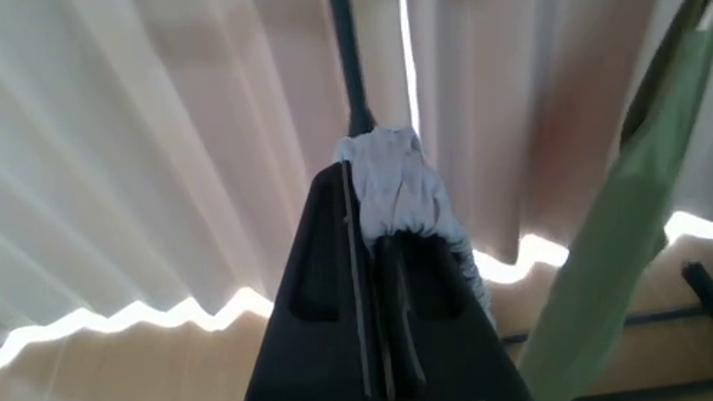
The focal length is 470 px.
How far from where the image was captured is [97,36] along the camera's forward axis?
0.67 metres

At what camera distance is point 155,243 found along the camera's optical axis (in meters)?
1.05

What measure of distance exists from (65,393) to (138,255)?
0.55 meters

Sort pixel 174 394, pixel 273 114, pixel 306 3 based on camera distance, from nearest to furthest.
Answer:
pixel 306 3 → pixel 273 114 → pixel 174 394

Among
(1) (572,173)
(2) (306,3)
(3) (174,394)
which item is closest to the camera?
(2) (306,3)

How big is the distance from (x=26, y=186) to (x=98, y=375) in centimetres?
66.5

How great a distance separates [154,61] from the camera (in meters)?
0.71

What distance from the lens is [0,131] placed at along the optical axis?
0.79m

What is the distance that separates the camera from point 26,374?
1.32m

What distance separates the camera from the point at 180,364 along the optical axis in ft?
4.17

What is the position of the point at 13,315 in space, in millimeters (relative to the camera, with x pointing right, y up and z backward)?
(-988, -333, -1264)

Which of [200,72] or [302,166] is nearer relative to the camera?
[200,72]

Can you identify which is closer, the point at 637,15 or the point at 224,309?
the point at 637,15

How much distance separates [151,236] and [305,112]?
1.638 ft

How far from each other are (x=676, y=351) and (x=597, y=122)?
1.994 ft

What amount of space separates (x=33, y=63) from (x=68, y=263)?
58.0 cm

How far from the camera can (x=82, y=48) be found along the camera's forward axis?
68.3 centimetres

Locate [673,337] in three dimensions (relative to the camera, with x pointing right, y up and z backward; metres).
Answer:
(0.741, -0.321, -1.134)

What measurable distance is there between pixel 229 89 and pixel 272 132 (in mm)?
113

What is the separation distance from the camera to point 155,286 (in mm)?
1185

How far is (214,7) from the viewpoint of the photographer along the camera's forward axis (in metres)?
0.65

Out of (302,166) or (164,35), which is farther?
(302,166)

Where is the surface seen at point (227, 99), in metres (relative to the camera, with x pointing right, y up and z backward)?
(-0.217, 0.170, -0.771)
